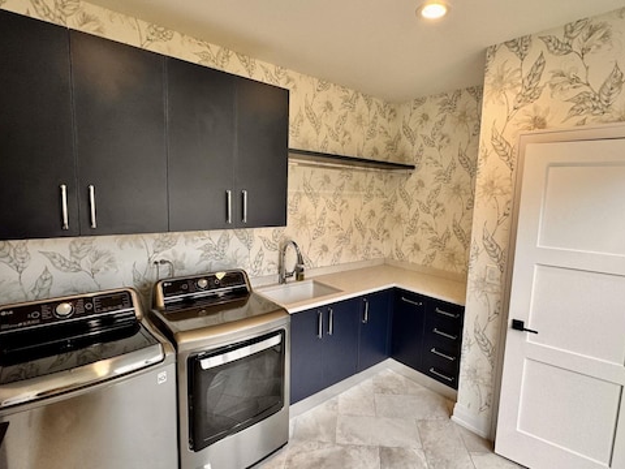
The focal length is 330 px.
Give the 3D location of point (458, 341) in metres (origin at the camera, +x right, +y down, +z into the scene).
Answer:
(1.13, 0.82, 2.44)

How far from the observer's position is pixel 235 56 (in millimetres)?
2397

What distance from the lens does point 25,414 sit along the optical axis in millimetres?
1321

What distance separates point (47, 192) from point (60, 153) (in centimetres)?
18

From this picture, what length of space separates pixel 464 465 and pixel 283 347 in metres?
1.33

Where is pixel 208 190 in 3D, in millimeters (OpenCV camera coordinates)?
(-597, -257, 2022)

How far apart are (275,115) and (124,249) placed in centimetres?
126

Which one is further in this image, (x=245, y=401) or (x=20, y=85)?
(x=245, y=401)

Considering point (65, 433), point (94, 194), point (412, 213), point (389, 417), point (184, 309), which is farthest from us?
point (412, 213)

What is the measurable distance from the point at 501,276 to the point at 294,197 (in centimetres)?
170

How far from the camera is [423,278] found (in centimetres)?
308

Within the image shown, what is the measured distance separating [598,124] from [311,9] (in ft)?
5.24

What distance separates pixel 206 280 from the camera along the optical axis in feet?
7.26

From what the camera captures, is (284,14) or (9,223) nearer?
(9,223)

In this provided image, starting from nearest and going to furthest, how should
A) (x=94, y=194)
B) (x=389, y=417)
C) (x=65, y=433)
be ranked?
1. (x=65, y=433)
2. (x=94, y=194)
3. (x=389, y=417)

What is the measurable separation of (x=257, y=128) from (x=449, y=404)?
8.22 ft

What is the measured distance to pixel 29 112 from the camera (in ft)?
4.96

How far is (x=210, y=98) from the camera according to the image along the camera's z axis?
1.96m

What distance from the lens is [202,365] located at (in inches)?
67.0

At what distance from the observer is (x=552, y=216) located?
1.73m

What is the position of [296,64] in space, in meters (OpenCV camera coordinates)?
(-0.11, -1.29, 2.54)

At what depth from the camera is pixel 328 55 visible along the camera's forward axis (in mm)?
2323

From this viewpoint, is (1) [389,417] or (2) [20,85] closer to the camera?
(2) [20,85]
